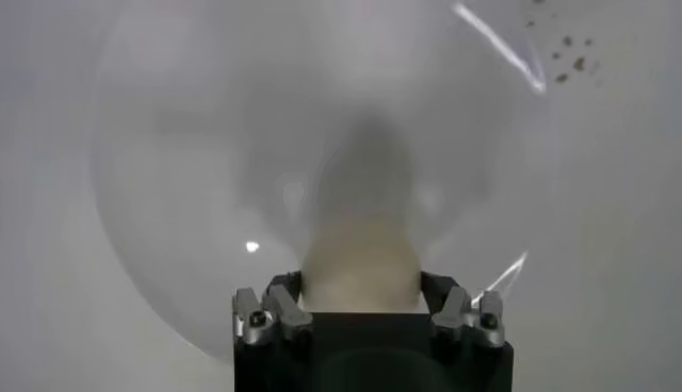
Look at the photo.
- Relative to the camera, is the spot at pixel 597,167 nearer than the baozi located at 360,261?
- No
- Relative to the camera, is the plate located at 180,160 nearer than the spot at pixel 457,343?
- No
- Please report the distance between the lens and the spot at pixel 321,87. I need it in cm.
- 25.2 cm from the camera.
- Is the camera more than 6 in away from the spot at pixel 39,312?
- Yes
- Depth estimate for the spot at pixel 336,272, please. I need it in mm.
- 222 mm from the camera.
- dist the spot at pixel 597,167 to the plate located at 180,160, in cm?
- About 32.3 cm.
